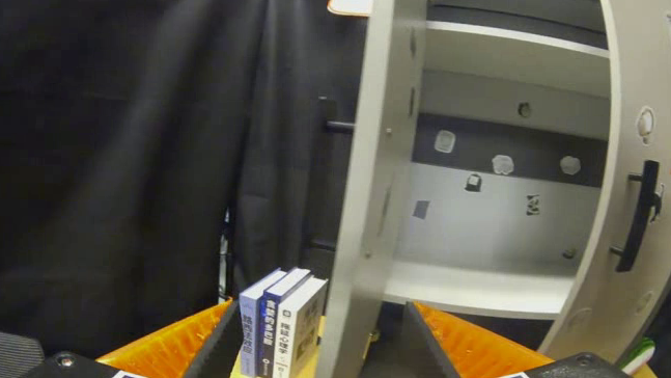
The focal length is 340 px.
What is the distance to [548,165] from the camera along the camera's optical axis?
59.8cm

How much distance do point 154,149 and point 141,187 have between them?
0.08 meters

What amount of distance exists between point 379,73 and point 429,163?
51.7 centimetres

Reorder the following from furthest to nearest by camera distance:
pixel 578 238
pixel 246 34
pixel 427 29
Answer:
pixel 246 34 > pixel 578 238 > pixel 427 29

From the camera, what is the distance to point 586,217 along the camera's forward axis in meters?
0.58

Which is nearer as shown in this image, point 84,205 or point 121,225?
point 84,205

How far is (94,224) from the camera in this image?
441 mm

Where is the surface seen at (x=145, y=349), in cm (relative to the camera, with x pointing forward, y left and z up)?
(8.9, 6.5, -6.5)

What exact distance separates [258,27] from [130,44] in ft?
1.24

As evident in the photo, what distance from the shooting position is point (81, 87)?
0.38 meters

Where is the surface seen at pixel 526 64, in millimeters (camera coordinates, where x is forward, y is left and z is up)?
(473, -337, 237)

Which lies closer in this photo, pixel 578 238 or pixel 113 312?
pixel 113 312

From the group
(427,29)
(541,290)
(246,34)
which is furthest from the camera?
(246,34)

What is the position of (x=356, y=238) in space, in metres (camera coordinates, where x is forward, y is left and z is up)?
(0.195, -0.012, -0.033)

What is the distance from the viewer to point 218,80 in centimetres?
64.9

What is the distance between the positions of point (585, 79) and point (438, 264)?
48.9cm

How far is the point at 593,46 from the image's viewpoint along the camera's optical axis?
0.52 metres

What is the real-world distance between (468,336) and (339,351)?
0.14 m

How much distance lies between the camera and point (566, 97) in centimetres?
56.4

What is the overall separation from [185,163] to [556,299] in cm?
74.2

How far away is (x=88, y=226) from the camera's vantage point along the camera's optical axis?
43.2 centimetres

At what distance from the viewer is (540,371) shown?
7.0 centimetres

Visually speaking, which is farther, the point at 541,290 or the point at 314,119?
the point at 314,119
